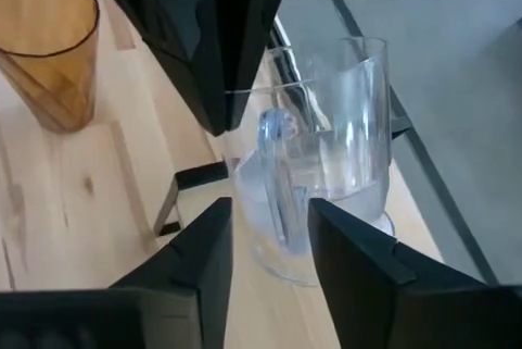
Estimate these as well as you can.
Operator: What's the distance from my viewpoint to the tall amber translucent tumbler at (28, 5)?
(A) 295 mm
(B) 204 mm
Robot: A
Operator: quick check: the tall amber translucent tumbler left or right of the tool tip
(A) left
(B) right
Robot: A
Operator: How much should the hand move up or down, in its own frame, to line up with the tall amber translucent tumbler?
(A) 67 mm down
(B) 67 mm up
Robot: B
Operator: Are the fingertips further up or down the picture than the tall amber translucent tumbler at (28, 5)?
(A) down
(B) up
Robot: A
